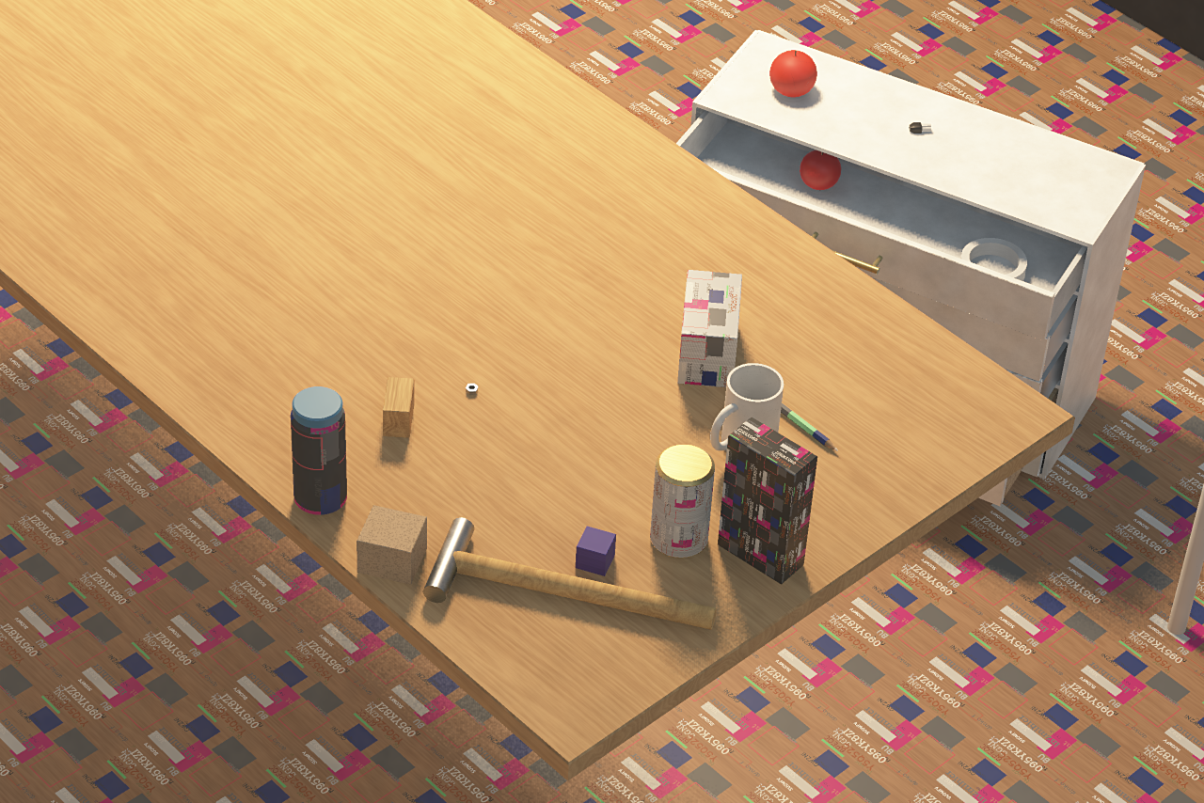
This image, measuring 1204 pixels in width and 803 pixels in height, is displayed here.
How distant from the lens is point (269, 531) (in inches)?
177.71

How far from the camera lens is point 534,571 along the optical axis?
10.640 ft

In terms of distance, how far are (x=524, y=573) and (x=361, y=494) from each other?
0.237 m

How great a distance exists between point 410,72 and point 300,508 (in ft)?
2.767

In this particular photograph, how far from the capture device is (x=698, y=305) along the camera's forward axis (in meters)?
3.498

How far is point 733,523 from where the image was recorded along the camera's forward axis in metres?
3.279

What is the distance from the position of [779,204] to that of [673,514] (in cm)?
124.9

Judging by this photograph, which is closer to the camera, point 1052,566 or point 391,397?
point 391,397

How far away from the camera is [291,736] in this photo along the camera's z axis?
4.216m

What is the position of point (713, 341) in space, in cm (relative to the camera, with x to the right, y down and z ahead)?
(13.2, -7.1, 346.4)

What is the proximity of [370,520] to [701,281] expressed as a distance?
1.787ft

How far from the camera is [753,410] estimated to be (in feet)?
11.047

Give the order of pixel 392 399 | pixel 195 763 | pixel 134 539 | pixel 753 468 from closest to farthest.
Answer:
1. pixel 753 468
2. pixel 392 399
3. pixel 195 763
4. pixel 134 539

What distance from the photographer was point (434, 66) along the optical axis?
3958 millimetres

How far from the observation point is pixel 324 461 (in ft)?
10.707

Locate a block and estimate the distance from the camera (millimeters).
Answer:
(398, 407), 3402 millimeters

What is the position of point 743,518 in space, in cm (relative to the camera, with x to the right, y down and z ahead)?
(15.8, 13.1, 326.1)

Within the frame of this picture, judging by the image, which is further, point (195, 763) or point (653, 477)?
point (195, 763)
